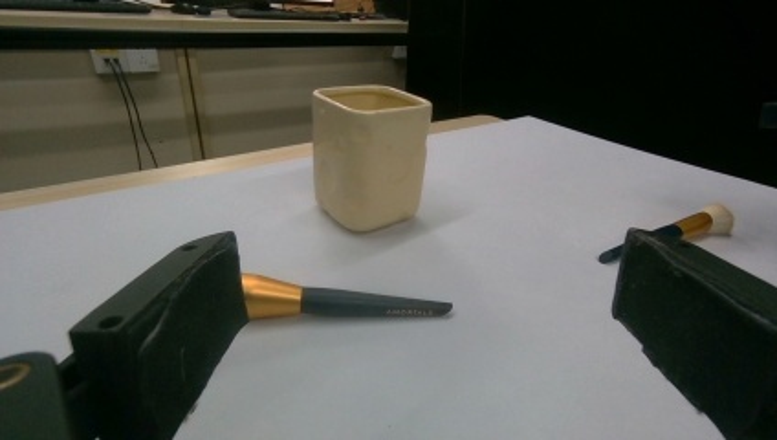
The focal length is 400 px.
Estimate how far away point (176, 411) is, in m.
0.07
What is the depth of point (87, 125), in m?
1.18
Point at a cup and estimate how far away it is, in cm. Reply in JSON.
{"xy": [371, 118], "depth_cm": 29.3}
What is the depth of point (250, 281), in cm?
24.5
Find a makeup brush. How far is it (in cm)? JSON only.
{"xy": [710, 220], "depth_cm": 38.1}
